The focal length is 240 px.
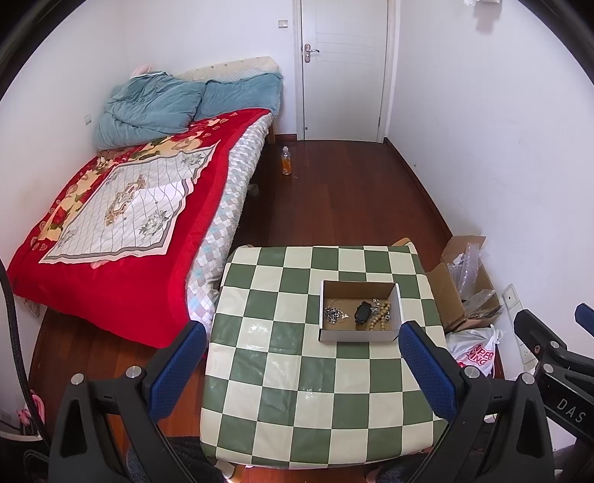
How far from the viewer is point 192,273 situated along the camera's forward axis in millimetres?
584

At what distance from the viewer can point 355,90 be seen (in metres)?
1.87

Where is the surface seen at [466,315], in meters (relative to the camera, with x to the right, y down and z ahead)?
(0.750, 0.317, 0.795)

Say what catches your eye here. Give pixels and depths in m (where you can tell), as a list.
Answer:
- wooden bead string (380, 317)
- white plastic bag (475, 349): 0.627 m
- red blanket (147, 290): 0.533 m
- small open cardboard box (359, 335): 0.446 m
- bottle (286, 160): 1.733 m
- green-and-cream checkered table (284, 376): 0.430 m

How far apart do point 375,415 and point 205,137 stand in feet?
5.24

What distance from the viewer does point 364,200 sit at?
155.2 cm

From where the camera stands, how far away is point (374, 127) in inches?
85.02

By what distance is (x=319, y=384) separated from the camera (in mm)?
415

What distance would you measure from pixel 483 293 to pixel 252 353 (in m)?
0.97

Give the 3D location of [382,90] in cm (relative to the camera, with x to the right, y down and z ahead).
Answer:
(82.2, -149.5, 183.4)

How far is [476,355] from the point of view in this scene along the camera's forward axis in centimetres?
60.2

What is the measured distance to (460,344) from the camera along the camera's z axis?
2.302 ft

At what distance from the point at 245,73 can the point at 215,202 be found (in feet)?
5.38

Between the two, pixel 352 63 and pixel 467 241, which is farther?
pixel 352 63

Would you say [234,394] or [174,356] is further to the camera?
[234,394]

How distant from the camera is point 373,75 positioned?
1.73 meters

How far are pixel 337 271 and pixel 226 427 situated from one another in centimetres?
47.1
